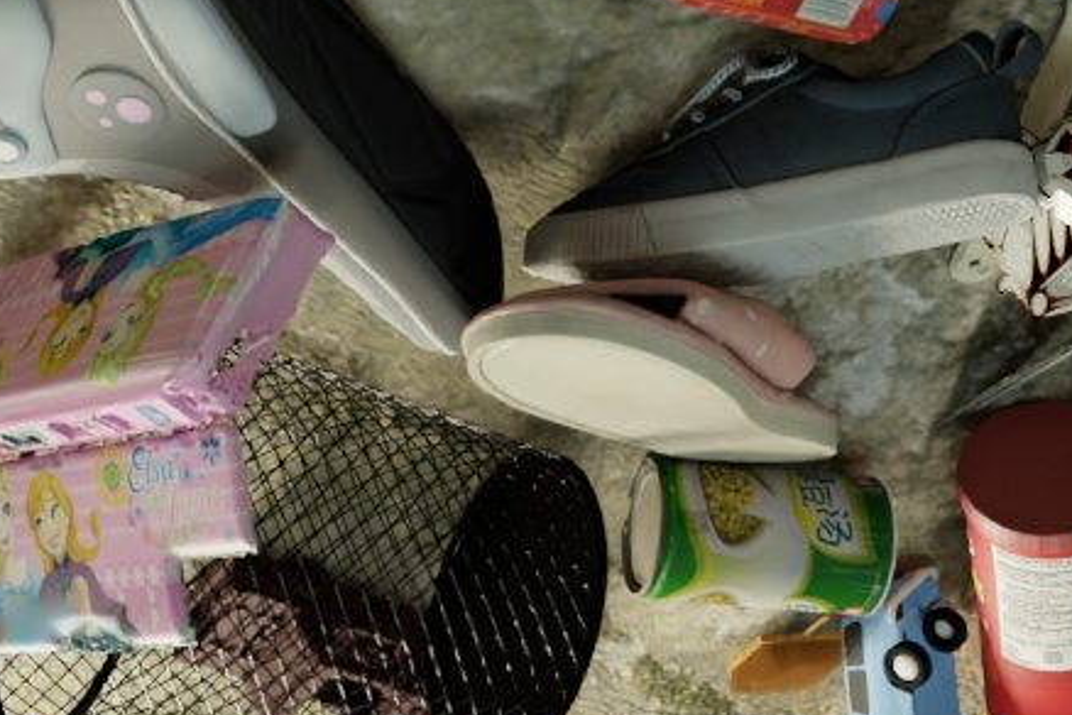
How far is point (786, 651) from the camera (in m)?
1.112
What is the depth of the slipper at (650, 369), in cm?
94.0
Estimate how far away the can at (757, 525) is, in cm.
106.6
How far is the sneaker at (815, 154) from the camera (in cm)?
91.5
